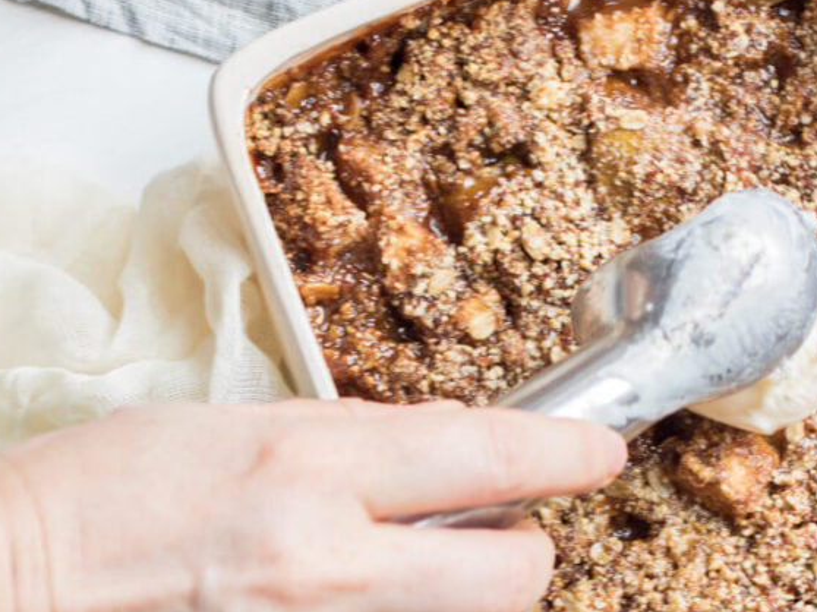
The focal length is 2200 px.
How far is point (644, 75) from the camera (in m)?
0.598
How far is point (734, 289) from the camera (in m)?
0.539
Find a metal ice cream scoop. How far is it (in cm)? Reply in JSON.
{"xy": [680, 324], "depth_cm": 53.7}
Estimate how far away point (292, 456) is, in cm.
47.1
